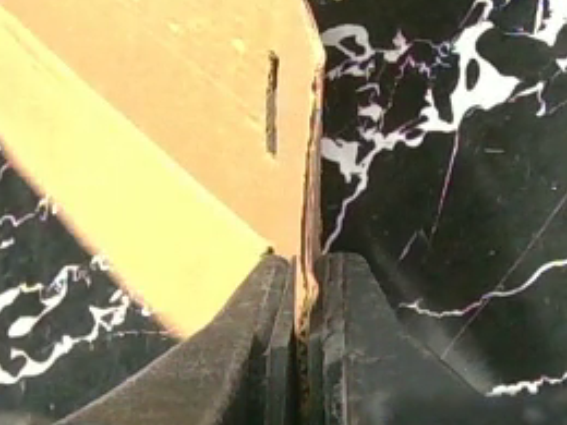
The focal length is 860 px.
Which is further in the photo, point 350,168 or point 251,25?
point 350,168

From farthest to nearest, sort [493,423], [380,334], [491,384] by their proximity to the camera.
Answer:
[491,384], [380,334], [493,423]

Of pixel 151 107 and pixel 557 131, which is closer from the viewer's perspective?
pixel 557 131

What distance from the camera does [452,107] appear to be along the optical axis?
25.7cm

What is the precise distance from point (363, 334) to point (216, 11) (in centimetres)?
12.8

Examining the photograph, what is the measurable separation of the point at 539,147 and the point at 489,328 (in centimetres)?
5.3

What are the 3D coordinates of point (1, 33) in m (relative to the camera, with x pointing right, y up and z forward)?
(-0.103, 0.066, 0.321)

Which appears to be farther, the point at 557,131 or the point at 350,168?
the point at 350,168

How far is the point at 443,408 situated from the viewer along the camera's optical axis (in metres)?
0.034

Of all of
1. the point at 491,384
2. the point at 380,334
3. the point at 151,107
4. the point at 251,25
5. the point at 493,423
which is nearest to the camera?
the point at 493,423

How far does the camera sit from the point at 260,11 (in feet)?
0.631

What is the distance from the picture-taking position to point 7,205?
0.368 meters

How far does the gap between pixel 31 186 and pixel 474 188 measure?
0.194 m

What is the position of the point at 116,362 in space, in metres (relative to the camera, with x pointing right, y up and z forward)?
(-0.059, -0.054, 0.317)

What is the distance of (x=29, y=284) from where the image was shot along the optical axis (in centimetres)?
35.2

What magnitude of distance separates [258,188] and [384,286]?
0.185ft

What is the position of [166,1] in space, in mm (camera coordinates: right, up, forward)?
(-30, 55, 225)

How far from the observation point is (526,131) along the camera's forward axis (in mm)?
242

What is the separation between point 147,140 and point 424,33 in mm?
93

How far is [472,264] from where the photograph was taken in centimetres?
24.5

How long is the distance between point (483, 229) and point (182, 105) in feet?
0.304

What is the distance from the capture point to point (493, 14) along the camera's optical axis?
254mm

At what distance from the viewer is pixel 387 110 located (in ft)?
0.886
